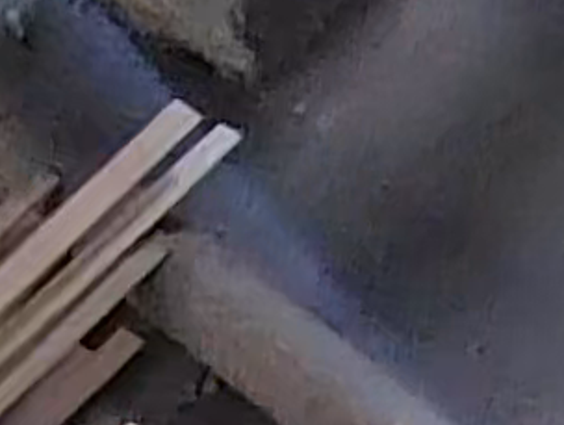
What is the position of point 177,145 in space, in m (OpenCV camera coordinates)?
(-0.057, -0.037, 0.723)

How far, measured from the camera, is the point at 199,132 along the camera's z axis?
0.727m

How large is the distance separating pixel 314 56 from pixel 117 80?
13.3 cm

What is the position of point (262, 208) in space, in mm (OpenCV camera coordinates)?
(-11, -2, 783)

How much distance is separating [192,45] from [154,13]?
4.1cm

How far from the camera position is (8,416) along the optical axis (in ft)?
2.270

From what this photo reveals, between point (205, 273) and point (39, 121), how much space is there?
0.228 meters

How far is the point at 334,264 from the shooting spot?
0.753 m

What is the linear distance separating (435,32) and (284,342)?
0.925 ft

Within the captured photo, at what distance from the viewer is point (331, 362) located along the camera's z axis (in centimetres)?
68.4

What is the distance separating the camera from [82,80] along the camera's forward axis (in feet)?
2.895

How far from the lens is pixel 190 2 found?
33.84 inches

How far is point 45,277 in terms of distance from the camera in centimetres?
69.5

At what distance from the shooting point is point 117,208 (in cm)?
71.9

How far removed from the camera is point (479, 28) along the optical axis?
0.859m

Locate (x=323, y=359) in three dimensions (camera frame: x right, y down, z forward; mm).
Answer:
(22, 78, 683)

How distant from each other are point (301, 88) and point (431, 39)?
9.6 cm
